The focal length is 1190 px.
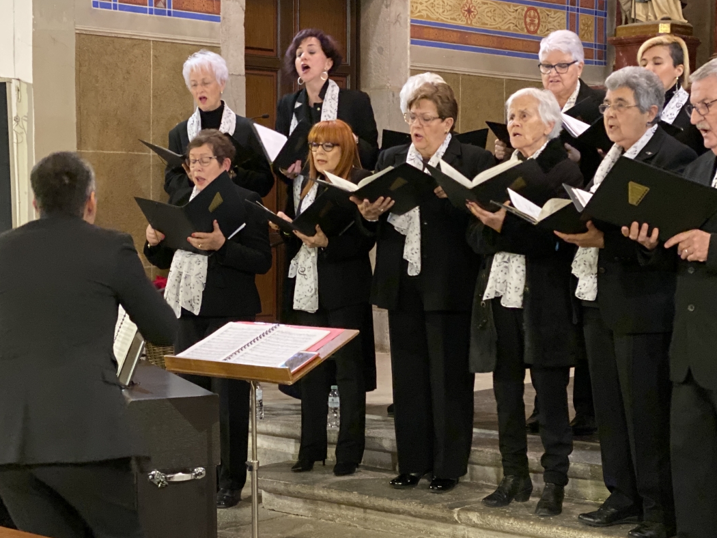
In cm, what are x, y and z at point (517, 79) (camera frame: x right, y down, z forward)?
(120, -143, 900)

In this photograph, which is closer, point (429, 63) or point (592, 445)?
point (592, 445)

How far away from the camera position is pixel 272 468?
208 inches

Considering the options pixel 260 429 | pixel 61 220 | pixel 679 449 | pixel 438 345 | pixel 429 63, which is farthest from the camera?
pixel 429 63

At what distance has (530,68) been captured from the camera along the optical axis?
29.8 ft

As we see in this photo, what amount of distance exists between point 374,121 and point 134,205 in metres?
1.64

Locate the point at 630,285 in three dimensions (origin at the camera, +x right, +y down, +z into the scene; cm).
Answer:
(86, 5, 379)

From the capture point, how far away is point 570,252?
14.0 ft

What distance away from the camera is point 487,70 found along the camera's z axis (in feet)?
28.7

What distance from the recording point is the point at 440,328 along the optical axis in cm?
457

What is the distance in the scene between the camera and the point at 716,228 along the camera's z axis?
342 centimetres

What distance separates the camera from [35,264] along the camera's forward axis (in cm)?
292

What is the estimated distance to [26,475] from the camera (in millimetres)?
2962

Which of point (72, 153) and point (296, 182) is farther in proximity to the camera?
point (296, 182)

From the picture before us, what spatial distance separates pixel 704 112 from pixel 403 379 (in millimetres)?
1746

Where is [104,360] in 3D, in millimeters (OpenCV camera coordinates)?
(-637, 229, 2988)

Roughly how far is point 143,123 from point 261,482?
257 cm

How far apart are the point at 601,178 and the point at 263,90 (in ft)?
13.4

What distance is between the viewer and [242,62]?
7.25 metres

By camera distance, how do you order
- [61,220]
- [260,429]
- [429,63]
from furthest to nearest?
[429,63], [260,429], [61,220]

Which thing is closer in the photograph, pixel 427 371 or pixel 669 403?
pixel 669 403

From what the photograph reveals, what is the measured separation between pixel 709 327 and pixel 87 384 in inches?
67.8

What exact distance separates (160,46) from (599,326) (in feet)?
12.2
